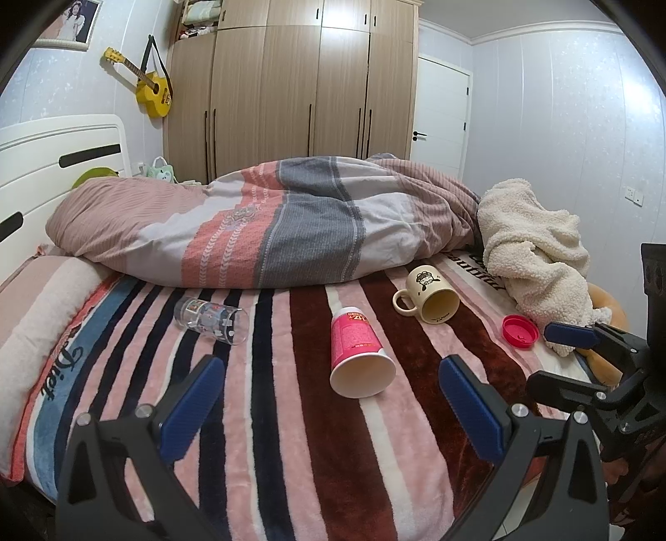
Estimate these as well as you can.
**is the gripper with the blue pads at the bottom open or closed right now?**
it's open, with a wide gap between the two blue pads.

**Is the striped blanket @ (291, 437) nearer the camera than the pink lid @ (519, 331), or is it the reverse?**
The striped blanket.

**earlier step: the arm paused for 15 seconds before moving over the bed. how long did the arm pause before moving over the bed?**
it paused for 15 seconds.

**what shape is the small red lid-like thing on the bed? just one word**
round

**Okay, the pink paper cup @ (358, 354) versus the spot at pixel (313, 303): which one's closer to the camera?**
The pink paper cup @ (358, 354).

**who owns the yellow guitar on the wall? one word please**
unknown

**camera to the cream mug @ (427, 296) distance pls
(Unit: meters)**
About 0.424 meters.

